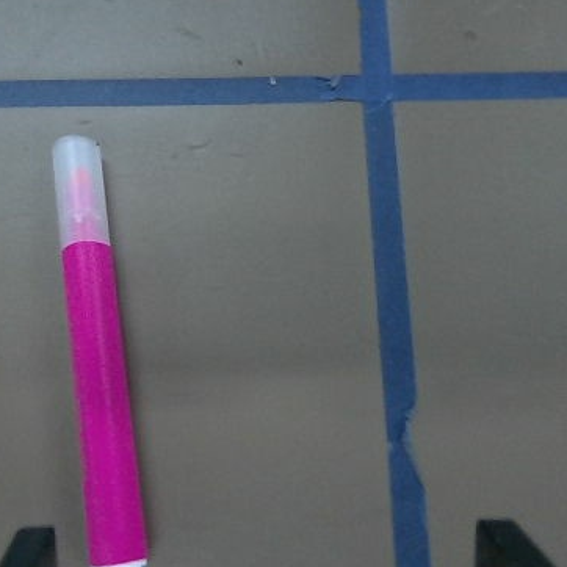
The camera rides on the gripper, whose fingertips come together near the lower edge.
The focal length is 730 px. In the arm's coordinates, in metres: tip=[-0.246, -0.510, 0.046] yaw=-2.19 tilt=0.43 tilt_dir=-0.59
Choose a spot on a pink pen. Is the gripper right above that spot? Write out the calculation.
Pink pen: pixel (113, 498)
Going straight down, the gripper lands at: (253, 540)
Error right in the picture ≈ -0.039 m
Error up in the picture ≈ 0.012 m
Picture right, in the arm's axes = (cos(yaw), sin(yaw)) = (cos(-2.19), sin(-2.19)) = (-0.580, -0.814)
Picture up, in the arm's axes = (-sin(yaw), cos(yaw)) = (0.814, -0.580)
Move = error right · picture right + error up · picture up = -0.039 · (-0.580, -0.814) + 0.012 · (0.814, -0.580) = (0.032, 0.025) m
New position = tip + move = (-0.246, -0.510) + (0.032, 0.025) = (-0.214, -0.485) m
Length of the move = √(0.032² + 0.025²) = 0.041 m
Lined up (within 0.02 m)? 0.041 ≥ 0.02, so no
